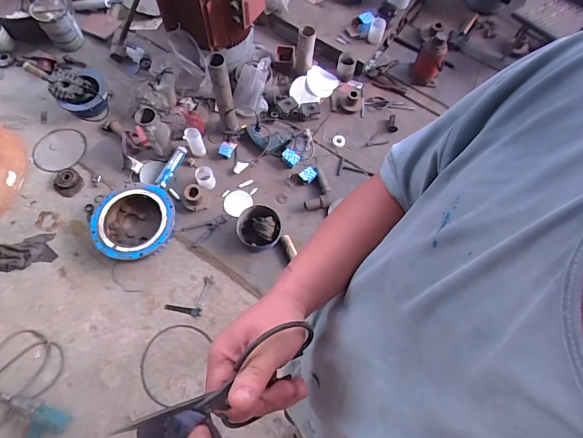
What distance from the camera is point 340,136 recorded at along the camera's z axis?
2.110 meters

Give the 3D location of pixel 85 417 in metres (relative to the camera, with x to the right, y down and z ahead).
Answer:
(-0.813, 0.781, 1.467)

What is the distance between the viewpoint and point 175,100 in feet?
7.126

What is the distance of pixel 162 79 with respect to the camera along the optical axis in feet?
7.050

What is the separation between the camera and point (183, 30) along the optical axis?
206.3 cm

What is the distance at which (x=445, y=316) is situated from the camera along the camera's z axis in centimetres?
27.1

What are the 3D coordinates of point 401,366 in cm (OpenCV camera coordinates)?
(9.2, 12.4, 31.2)

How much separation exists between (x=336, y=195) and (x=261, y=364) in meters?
1.620

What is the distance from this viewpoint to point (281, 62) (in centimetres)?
235.2

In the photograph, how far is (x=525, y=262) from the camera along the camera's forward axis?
0.230 metres

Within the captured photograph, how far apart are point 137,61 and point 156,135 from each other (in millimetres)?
947

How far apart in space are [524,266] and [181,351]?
159.5 centimetres

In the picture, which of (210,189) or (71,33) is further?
(71,33)

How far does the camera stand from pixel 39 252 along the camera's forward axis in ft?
5.787

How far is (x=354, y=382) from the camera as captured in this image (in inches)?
14.22

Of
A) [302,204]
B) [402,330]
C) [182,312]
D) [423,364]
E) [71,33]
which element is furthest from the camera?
[71,33]

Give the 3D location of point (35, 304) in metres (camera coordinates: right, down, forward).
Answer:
(-1.146, 0.380, 1.665)

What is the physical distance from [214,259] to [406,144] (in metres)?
1.444

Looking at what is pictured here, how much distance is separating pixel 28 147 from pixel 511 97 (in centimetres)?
232.6

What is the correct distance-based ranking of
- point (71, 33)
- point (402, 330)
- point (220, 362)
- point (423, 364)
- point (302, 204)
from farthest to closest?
point (71, 33), point (302, 204), point (220, 362), point (402, 330), point (423, 364)

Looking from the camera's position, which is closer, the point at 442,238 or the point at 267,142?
the point at 442,238

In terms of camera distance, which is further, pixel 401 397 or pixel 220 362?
pixel 220 362

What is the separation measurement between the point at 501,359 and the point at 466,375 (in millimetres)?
32
